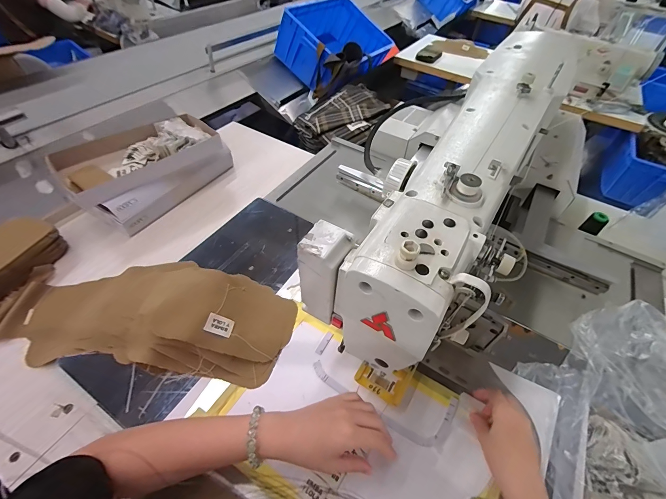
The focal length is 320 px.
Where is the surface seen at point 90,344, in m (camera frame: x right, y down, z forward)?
(-0.367, 0.144, 0.481)

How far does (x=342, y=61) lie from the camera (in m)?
1.311

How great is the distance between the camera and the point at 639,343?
0.391 m

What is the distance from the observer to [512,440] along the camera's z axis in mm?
366

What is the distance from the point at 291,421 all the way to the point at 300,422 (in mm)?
11

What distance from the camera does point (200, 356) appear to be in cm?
45.9

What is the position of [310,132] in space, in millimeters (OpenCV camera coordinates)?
(-70, -374, 1017)

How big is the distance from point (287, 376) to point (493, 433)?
0.276 m

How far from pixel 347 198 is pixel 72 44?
6.592 ft

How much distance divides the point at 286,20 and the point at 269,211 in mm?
1117

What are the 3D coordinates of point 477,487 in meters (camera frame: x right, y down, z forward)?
(0.180, 0.296, 0.396)

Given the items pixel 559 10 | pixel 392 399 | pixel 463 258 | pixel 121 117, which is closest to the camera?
pixel 463 258

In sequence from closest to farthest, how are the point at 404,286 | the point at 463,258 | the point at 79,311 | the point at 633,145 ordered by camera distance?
the point at 404,286
the point at 463,258
the point at 79,311
the point at 633,145

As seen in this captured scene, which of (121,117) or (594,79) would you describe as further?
(594,79)

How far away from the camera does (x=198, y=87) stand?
4.122 feet

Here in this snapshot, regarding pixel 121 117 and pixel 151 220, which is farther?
pixel 121 117

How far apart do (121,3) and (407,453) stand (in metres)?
2.514

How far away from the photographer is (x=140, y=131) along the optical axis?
730 mm

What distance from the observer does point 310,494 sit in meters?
0.376

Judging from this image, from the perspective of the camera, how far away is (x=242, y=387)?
0.457 meters

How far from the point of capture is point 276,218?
685 mm

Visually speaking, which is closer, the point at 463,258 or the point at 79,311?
the point at 463,258

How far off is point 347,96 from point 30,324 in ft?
3.298
